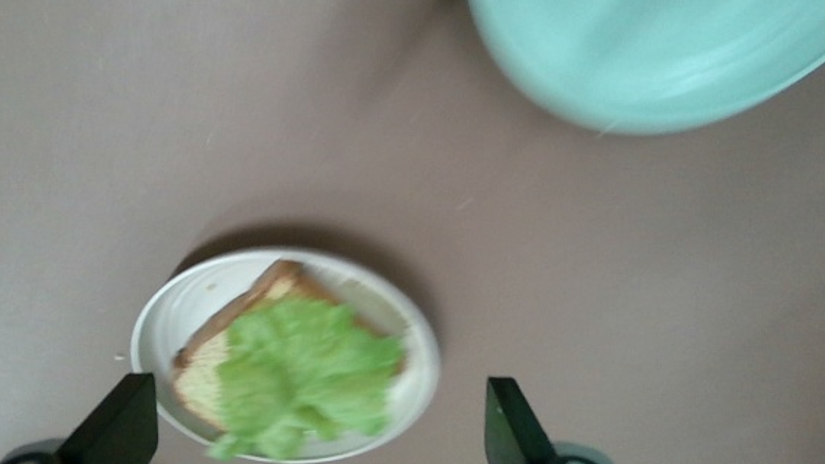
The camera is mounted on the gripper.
Say whether the lettuce leaf at column 305, row 371 is less than 120 millimetres from the pincer tips. True or false? false
